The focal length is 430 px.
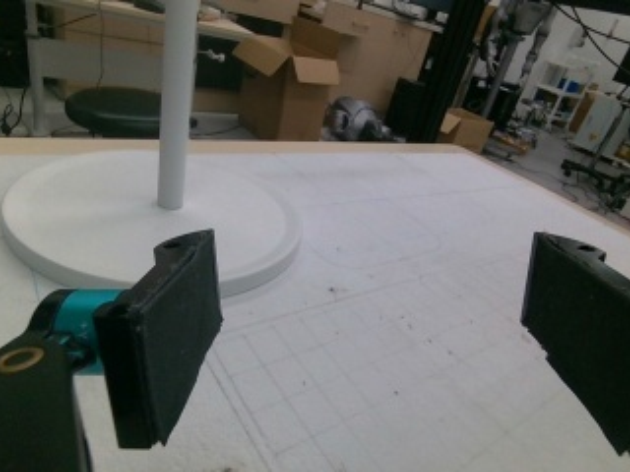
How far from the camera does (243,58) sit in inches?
93.01

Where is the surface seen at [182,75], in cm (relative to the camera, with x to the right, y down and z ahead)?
(-8.7, -10.6, 28.4)

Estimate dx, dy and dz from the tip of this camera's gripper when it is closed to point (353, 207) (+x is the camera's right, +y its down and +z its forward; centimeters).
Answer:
(2.6, -3.7, 32.2)

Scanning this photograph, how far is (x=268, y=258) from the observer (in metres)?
0.305

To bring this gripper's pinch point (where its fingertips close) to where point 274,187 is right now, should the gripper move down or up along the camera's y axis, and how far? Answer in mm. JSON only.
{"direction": "up", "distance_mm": 53}

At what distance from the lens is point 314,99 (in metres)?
2.336

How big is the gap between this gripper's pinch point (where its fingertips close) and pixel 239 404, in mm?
131

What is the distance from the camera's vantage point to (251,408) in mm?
208

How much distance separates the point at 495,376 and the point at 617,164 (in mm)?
4104

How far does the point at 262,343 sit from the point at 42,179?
220 millimetres

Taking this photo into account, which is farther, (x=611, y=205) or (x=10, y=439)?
(x=611, y=205)

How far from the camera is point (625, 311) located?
2.69 inches

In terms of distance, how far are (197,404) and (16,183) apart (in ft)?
0.746

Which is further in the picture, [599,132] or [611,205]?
[599,132]

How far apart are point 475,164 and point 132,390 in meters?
0.707

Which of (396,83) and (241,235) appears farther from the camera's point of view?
(396,83)

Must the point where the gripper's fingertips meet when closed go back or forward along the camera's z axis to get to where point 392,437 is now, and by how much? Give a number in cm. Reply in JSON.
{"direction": "forward", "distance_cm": 9.7}

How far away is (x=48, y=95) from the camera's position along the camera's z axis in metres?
2.003

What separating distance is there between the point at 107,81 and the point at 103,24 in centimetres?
32.6

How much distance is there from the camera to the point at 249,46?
2346 mm

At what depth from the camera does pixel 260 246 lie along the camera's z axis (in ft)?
1.037

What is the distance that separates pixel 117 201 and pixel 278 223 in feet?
0.402

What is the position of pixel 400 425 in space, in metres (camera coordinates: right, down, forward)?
(0.044, 0.097, 0.217)

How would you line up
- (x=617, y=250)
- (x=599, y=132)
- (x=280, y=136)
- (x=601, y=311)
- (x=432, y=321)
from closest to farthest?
(x=601, y=311), (x=432, y=321), (x=617, y=250), (x=280, y=136), (x=599, y=132)

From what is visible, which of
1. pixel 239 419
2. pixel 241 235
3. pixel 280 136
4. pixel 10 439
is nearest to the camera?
pixel 10 439

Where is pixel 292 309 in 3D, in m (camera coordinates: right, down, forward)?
(-0.014, 0.048, 0.278)

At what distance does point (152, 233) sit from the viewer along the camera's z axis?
0.299 m
